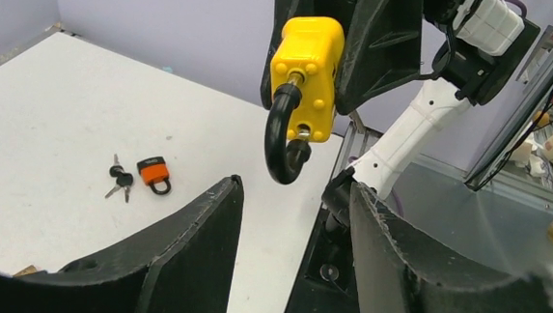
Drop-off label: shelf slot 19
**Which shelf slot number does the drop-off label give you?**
The label gives shelf slot 19.

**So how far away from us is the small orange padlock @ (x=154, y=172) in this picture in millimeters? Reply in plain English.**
Roughly 731mm from the viewpoint.

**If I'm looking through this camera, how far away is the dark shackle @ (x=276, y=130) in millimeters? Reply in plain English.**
Roughly 148mm.

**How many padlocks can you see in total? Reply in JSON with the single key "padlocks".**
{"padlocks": 2}

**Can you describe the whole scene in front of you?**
A white table stands against a pale wall, with a small bunch of keys and an orange and black padlock lying on it. Above the table, a black gripper on a white robot arm holds a yellow padlock with a black-covered shackle. The black fingers of your own gripper reach in from the bottom of the view.

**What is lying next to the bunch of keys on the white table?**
An orange and black padlock is lying next to the keys.

